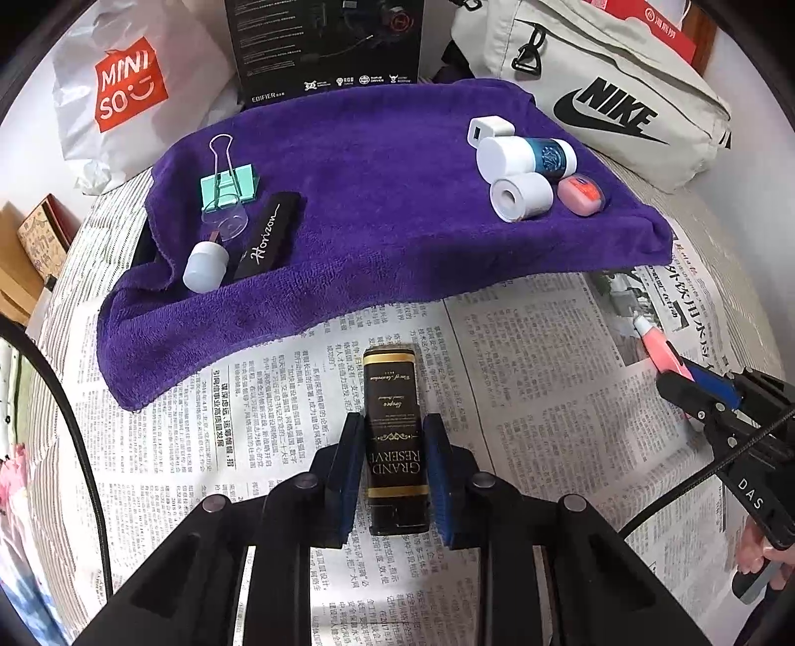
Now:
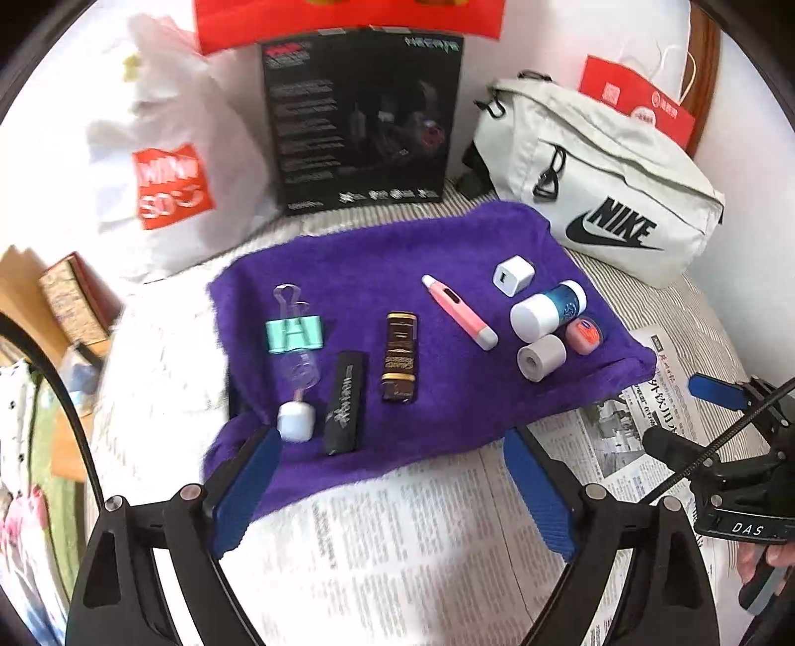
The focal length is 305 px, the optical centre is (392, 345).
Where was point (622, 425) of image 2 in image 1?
[640, 305]
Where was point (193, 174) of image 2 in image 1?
[146, 65]
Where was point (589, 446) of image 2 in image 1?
[601, 322]
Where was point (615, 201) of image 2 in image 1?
[607, 83]
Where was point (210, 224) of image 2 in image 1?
[164, 116]
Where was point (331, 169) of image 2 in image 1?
[292, 58]
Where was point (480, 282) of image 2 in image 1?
[451, 140]
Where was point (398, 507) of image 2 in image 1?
[322, 376]
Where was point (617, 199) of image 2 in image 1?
[609, 80]
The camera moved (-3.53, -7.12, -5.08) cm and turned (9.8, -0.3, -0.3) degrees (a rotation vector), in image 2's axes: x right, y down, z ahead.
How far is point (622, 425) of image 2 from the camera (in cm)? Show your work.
Same point in image 1: (640, 305)
Lens distortion: too large to triangulate
Estimated depth ~ 21.0 cm
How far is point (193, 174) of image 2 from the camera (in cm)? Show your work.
Same point in image 1: (146, 65)
Lens distortion: too large to triangulate
Estimated depth ~ 19.7 cm
